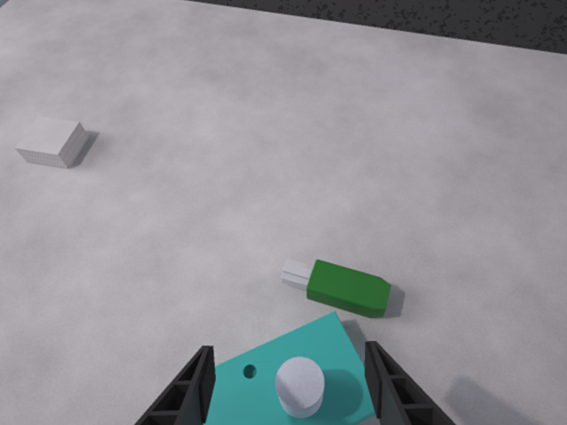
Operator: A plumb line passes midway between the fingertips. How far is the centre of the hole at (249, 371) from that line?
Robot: 2.1 cm
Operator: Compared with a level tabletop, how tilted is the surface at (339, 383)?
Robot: 0 degrees
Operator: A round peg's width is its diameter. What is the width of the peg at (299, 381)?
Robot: 1.9 cm
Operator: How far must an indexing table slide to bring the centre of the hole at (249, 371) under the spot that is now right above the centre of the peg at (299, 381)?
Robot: 2.5 cm
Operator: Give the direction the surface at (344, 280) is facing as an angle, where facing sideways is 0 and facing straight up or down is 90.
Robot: 90 degrees
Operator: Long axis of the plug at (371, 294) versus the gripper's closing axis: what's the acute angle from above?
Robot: 20 degrees
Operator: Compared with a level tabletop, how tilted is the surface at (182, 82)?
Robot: 0 degrees
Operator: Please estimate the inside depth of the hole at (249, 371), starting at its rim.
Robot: 0.6 cm
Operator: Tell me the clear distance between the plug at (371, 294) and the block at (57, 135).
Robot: 16.5 cm
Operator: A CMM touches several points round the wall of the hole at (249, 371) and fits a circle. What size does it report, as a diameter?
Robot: 0.6 cm
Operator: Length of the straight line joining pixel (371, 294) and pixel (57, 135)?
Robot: 22.6 cm
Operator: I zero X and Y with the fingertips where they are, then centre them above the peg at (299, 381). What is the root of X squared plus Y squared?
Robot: 0.5 cm
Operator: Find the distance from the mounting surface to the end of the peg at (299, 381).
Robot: 2.4 cm
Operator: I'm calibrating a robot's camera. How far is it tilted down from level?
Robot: 57 degrees
